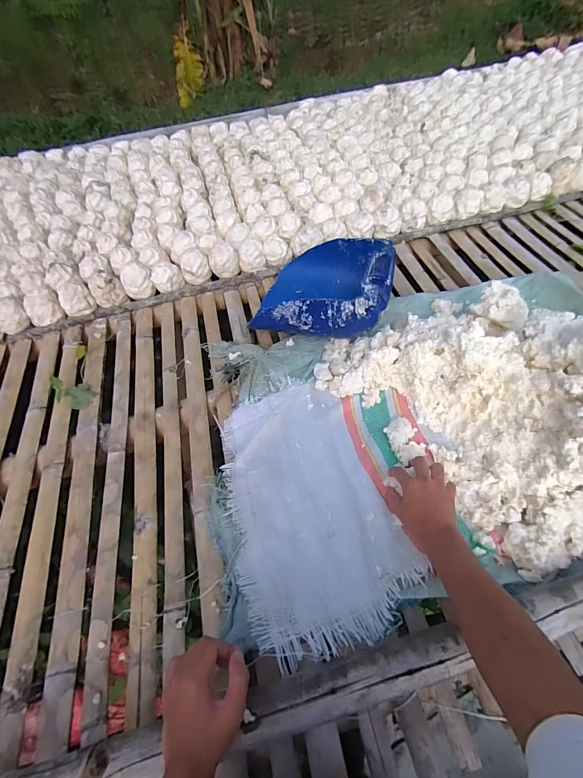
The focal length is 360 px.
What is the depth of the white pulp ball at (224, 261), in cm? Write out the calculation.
Edges: (222, 239), (222, 279)
Physical size ~ 11.7 cm
Size in pixels = 279 - 239 = 40 px
Depth = focal length * physical size / size in pixels = 360 * 11.7 / 40 = 105.3 cm
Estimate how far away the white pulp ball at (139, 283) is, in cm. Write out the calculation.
Edges: (130, 262), (143, 299)
Physical size ~ 11.2 cm
Size in pixels = sqrt((143 - 130)**2 + (299 - 262)**2) = 39 px
Depth = focal length * physical size / size in pixels = 360 * 11.2 / 39 = 103.4 cm
